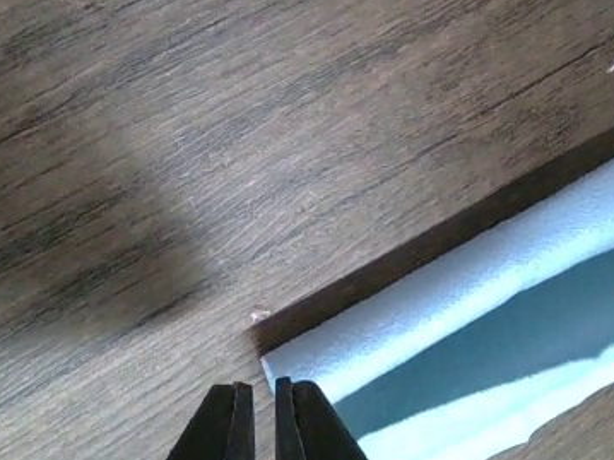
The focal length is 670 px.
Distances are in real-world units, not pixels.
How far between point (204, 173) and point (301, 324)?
36mm

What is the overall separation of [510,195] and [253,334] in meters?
0.057

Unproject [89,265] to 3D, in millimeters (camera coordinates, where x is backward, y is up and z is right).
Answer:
(-102, -5, -33)

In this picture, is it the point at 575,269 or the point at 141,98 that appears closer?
the point at 141,98

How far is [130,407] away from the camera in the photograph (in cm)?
11.5

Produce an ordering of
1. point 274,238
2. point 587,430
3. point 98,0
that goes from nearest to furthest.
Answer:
1. point 98,0
2. point 274,238
3. point 587,430

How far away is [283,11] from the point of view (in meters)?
0.099

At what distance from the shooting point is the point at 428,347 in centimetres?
13.4

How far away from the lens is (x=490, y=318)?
0.455ft

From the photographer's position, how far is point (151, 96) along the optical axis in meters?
0.095

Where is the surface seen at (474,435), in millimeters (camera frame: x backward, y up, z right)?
(-152, -44, 36)

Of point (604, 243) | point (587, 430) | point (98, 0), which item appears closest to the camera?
point (98, 0)

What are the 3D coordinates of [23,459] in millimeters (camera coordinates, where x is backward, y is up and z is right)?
(-110, -38, -47)

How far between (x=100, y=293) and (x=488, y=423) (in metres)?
0.092

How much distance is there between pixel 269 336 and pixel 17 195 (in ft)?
0.168

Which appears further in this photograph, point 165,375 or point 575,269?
point 575,269

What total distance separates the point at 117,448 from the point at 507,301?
0.262 ft

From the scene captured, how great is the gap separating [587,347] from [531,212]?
36 mm

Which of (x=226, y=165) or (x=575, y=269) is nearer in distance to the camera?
(x=226, y=165)

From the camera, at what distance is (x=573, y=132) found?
135 mm

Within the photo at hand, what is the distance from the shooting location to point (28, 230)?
0.095 m

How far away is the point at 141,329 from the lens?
0.361 ft

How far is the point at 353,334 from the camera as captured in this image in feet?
0.410
